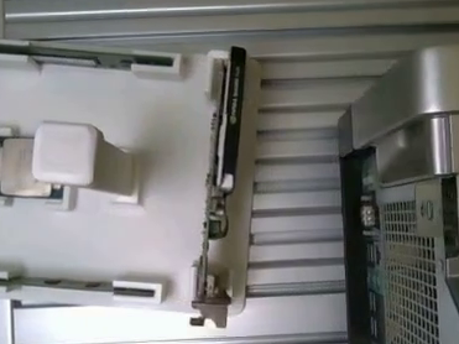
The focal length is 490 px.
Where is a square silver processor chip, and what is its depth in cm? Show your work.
Location: (14, 180)
Endpoints: (23, 195), (26, 137)
Span in pixels = sqrt((26 - 23)**2 + (195 - 137)**2) = 58 px
Physical span ~ 4.2 cm
Distance from the camera = focal length * physical span / span in pixels = 490 * 4.2 / 58 = 35.5 cm
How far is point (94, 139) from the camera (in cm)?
22.6
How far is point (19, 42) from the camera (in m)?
0.343
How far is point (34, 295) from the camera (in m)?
0.359
